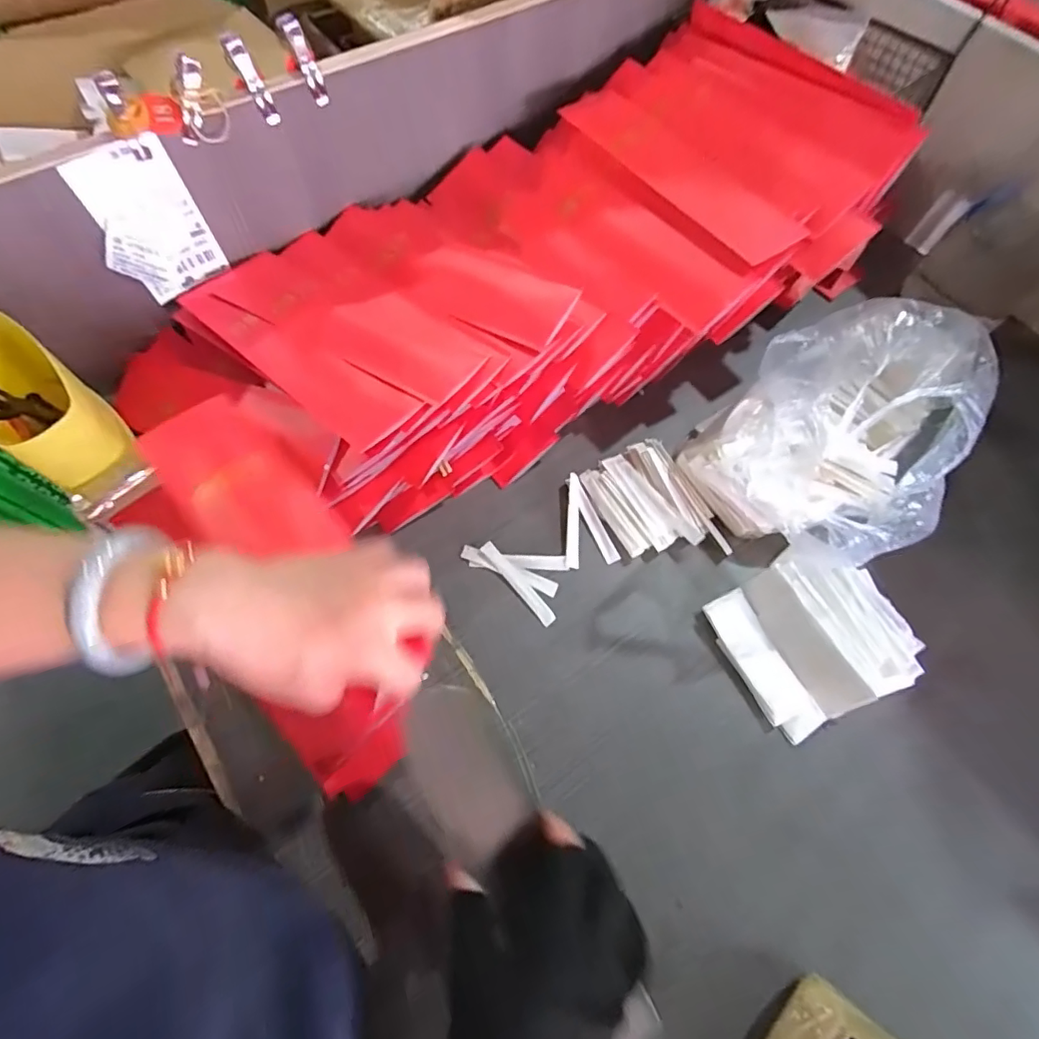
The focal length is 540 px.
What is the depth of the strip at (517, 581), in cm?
48.4
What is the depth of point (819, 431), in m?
0.429
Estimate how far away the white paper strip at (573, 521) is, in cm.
50.6
